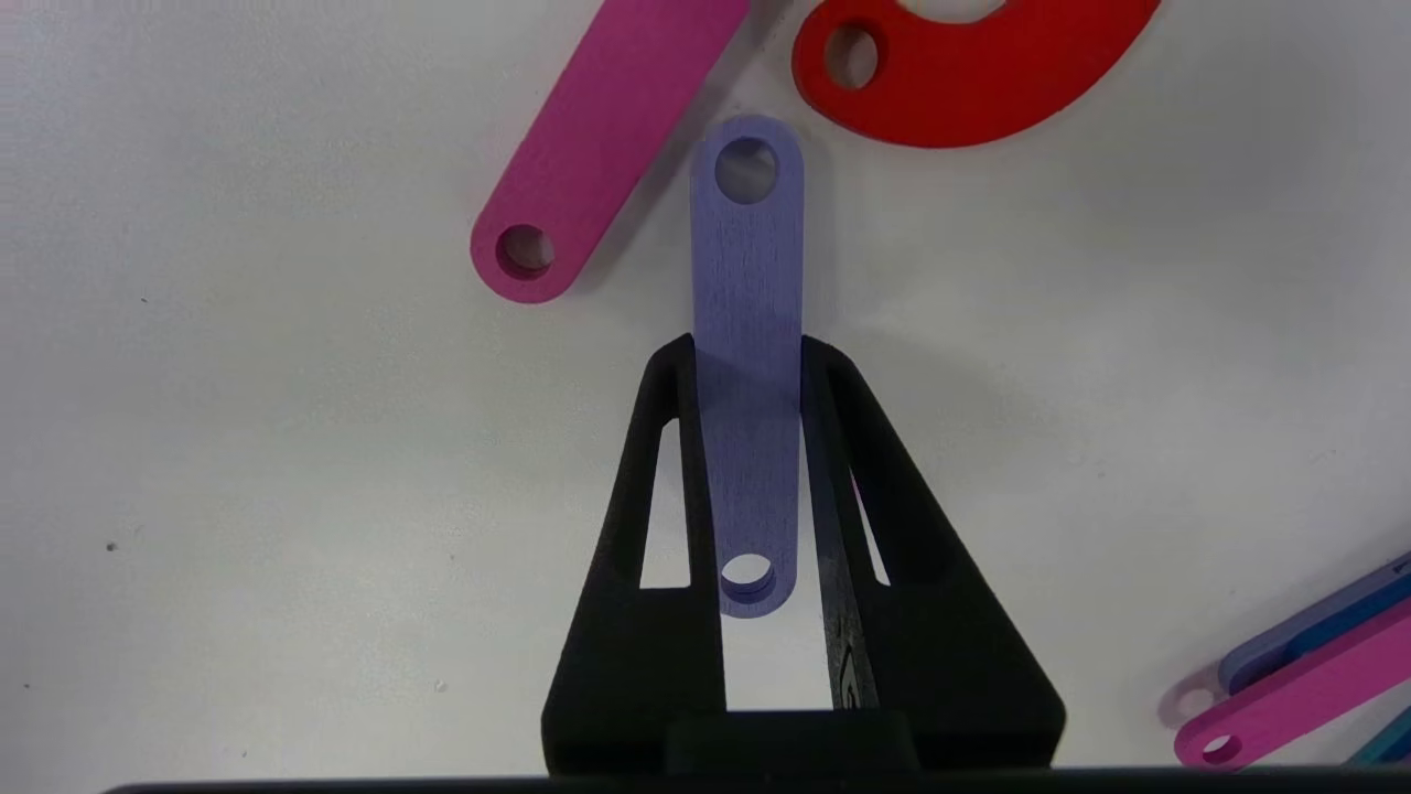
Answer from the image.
Q1. To get rid of the red C-curve with a single half-width crop, which side should I cut away, right or left?
A1. Right.

Q2. To slide the red C-curve away from the pink strip at pixel (605, 133), which way do I push it, left or right, from the camera's view?
A2. Right.

